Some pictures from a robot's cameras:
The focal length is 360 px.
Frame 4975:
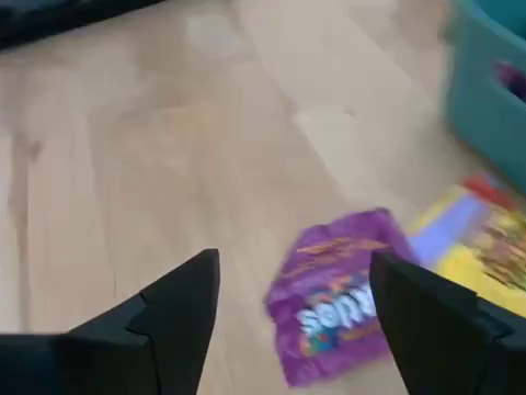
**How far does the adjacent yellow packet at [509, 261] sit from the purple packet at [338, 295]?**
8.2 centimetres.

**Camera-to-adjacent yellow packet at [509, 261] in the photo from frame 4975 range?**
16.6 centimetres.

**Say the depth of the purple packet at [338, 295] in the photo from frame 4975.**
17.0 centimetres.

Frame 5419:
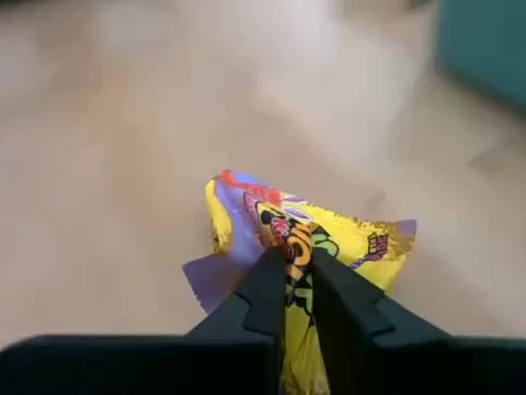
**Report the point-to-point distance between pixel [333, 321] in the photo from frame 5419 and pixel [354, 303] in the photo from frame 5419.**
0.8 centimetres.

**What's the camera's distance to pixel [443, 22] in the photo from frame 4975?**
28.9 centimetres.

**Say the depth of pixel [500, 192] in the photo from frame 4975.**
19.7 centimetres.

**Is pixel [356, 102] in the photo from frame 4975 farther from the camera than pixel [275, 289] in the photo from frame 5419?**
Yes.

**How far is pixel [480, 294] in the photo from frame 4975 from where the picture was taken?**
16.1 centimetres.

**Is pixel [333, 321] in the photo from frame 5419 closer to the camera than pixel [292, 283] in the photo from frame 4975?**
Yes.

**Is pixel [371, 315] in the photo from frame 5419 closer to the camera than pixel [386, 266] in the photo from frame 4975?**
Yes.

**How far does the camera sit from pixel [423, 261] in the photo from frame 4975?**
17.5 centimetres.

